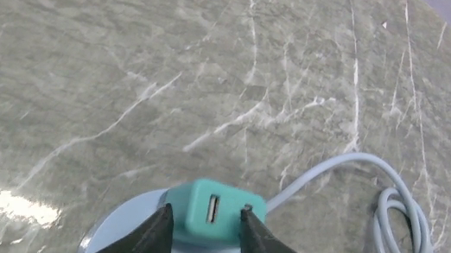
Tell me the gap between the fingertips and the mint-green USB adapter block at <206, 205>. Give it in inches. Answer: 0.2 in in a straight line.
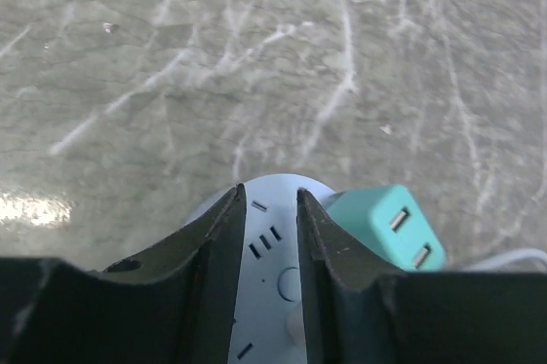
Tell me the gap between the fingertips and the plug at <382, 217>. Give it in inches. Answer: 1.7 in in a straight line.
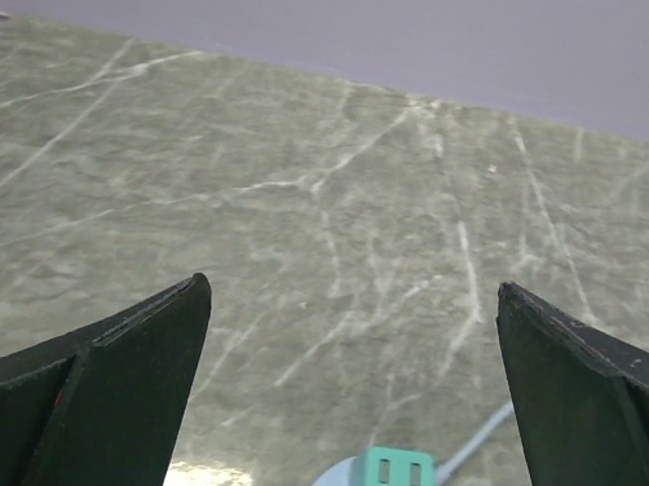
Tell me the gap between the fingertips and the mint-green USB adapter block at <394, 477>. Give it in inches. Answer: 7.0 in in a straight line.
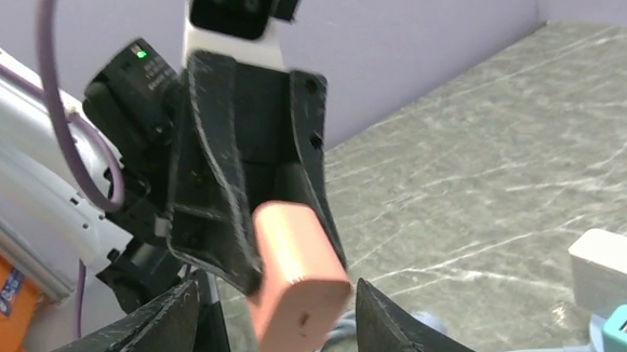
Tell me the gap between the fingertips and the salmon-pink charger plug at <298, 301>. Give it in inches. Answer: 0.4 in in a straight line.
